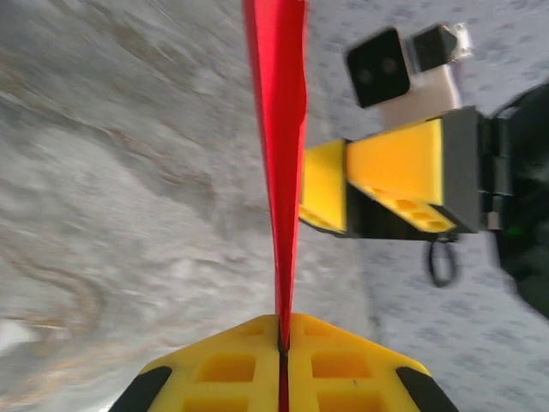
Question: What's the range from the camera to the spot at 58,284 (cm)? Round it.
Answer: Its depth is about 21 cm.

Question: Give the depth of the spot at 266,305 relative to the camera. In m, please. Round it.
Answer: Roughly 0.40 m from the viewpoint.

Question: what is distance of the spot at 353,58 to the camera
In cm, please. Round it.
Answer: About 21 cm.

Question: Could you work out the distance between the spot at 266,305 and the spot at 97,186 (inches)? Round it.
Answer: My estimate is 9 in.

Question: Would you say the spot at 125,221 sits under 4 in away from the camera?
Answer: No

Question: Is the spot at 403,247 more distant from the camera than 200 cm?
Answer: No

